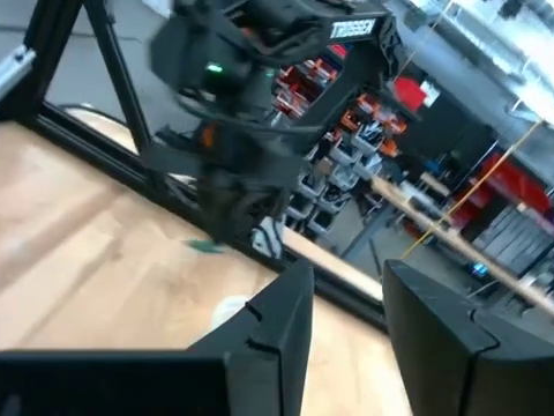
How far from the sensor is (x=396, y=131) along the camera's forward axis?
2076mm

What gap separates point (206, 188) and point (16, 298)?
0.639 ft

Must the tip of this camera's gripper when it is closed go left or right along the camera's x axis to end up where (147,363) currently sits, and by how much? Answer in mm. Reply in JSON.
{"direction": "left", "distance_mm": 32}

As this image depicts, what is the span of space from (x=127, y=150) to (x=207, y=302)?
30.6 cm

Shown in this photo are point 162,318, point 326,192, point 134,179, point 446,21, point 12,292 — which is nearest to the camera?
point 12,292

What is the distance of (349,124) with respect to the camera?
208.2 cm

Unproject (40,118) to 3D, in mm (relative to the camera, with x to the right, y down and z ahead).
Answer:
(-345, -131, 577)

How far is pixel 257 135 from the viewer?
0.38 m

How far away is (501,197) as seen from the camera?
7.538 feet

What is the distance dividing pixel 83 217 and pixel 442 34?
4.57 metres

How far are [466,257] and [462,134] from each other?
205.0 cm

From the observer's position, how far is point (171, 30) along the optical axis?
32.1 centimetres

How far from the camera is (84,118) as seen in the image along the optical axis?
2.148 ft

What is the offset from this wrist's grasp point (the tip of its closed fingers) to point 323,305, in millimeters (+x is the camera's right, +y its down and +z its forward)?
(60, 147, 523)

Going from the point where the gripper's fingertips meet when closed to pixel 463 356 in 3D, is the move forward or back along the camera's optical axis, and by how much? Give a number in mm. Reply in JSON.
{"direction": "back", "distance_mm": 49}

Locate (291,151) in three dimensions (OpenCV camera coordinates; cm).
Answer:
(1.6, -5.9, 39.6)

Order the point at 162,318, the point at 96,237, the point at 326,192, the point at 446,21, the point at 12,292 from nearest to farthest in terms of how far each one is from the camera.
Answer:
the point at 12,292 < the point at 162,318 < the point at 96,237 < the point at 326,192 < the point at 446,21

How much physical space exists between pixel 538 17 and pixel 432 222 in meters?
3.19

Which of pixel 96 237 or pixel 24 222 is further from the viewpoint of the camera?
pixel 96 237

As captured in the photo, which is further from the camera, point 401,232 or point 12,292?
point 401,232

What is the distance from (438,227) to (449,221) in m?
0.22

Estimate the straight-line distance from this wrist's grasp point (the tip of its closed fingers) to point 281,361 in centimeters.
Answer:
5.4

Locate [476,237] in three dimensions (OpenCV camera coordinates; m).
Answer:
(1.312, 0.193, 2.336)

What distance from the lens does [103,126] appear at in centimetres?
67.0

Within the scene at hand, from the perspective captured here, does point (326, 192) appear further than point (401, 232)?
No

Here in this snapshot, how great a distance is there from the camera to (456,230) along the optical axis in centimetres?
243.7

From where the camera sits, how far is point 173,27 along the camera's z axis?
321 mm
